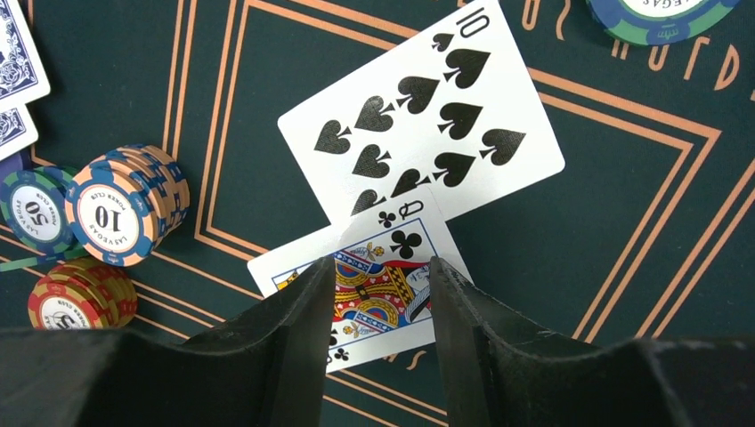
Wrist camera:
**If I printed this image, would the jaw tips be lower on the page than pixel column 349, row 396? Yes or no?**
No

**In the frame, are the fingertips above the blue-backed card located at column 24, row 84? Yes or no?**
No

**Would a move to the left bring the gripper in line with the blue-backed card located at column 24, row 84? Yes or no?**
Yes

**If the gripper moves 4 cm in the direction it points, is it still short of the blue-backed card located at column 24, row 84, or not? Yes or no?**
Yes

